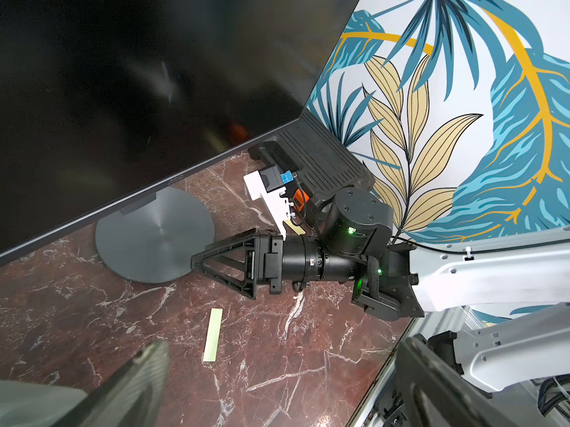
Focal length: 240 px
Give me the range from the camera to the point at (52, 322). 32.9 centimeters.
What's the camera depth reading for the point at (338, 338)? Maybe 47.4 centimeters.
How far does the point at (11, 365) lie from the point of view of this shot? It's about 29.3 centimeters away.
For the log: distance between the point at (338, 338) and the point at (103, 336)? It's about 39.5 centimeters.
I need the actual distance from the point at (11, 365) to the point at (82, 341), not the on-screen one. I'd say 7.0 centimeters.
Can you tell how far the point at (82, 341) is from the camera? The depth is 33.1 centimeters.
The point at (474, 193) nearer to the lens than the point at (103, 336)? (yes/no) No.
